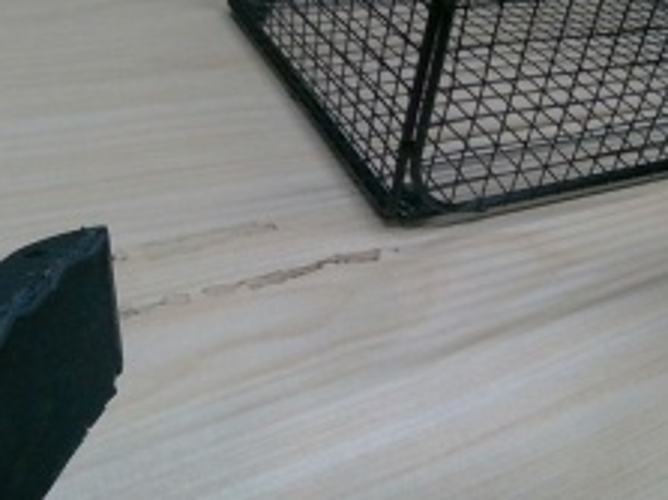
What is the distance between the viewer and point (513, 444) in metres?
0.182

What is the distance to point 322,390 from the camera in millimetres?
190

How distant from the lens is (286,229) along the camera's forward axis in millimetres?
239

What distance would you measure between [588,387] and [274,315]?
3.92 inches

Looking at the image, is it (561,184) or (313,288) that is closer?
(313,288)

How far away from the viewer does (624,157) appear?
0.972 feet

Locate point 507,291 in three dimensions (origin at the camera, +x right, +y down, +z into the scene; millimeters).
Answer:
(61, 14, 226)

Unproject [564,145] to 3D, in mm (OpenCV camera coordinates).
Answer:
(108, -49, 296)

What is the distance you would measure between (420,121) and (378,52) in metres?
0.142

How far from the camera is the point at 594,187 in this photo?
0.887ft

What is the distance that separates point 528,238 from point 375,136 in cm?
8.1

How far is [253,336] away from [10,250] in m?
0.089

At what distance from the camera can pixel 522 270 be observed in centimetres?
23.4

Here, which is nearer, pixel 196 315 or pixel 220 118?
pixel 196 315

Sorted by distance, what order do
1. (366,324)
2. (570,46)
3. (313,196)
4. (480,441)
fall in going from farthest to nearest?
(570,46) > (313,196) > (366,324) > (480,441)

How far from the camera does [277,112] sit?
0.978 ft

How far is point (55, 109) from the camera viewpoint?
0.934 feet
